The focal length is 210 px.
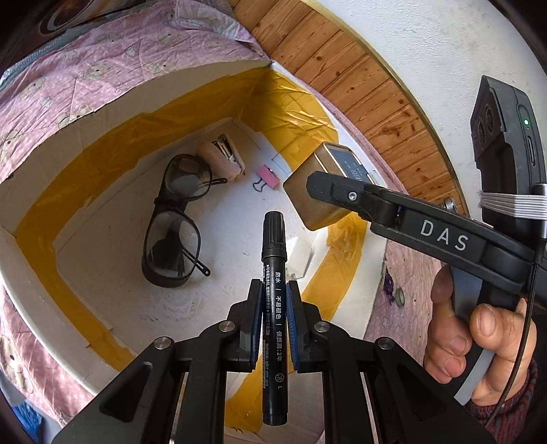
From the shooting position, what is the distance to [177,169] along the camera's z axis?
0.669 ft

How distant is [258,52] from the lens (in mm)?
419

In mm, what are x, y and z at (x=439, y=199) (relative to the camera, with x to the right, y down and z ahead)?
(587, -112, 568)

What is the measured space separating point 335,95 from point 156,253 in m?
0.588

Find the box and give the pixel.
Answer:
(41, 219)

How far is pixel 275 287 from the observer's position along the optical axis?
11.4cm

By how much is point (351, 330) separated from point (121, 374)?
143mm

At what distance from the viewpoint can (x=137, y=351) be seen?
0.443 ft

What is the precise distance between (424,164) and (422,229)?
0.687 metres

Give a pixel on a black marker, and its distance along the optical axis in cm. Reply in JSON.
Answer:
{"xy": [274, 273], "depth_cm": 11.9}

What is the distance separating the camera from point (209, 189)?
0.231m

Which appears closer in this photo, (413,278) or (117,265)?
(117,265)

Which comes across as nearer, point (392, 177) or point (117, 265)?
point (117, 265)

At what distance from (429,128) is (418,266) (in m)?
0.437

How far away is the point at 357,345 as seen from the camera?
7.0 centimetres

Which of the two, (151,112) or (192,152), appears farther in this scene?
(192,152)

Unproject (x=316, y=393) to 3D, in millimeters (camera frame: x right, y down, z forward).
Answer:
(30, 113, 112)

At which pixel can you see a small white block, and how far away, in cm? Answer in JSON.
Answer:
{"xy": [299, 251], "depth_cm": 25.4}

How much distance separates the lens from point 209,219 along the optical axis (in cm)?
22.1

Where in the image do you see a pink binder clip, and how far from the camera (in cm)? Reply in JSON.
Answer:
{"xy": [265, 176], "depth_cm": 28.2}

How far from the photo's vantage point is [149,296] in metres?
0.160

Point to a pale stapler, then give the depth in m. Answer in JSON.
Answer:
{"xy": [222, 161], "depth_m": 0.228}
